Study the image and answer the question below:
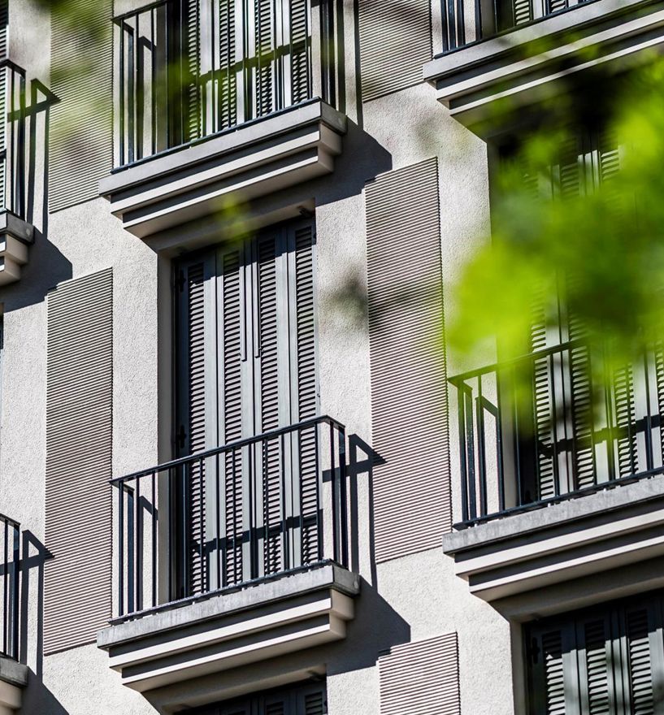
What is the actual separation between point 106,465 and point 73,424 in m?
0.55

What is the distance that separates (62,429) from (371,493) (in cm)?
317

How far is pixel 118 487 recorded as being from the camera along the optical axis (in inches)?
654

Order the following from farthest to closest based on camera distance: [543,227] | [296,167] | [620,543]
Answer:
[296,167], [620,543], [543,227]

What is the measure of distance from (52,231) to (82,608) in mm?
3426

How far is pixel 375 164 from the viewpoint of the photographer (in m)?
16.3

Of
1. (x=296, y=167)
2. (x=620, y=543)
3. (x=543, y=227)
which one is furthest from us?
(x=296, y=167)

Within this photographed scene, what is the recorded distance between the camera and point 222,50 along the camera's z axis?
703 inches

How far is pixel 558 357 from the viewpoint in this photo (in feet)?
49.4

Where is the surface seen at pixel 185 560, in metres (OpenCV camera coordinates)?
(-1.14, 1.58, 16.27)

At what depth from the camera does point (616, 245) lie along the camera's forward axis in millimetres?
7734

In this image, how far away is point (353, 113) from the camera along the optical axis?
1658cm

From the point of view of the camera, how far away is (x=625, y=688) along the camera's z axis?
1395cm

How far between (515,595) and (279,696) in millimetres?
2134

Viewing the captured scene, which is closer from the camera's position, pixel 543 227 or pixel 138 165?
pixel 543 227

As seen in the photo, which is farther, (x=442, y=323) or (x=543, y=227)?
(x=442, y=323)

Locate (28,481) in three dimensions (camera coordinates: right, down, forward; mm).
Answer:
(-2502, 1023, 17250)

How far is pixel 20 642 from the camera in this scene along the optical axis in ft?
54.8

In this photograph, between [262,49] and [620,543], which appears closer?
[620,543]

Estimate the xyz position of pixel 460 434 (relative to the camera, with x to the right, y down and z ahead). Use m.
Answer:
(0.91, 0.55, 14.84)

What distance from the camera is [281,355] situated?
1639cm

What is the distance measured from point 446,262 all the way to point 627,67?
6.42 feet

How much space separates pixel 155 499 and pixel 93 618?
105 centimetres
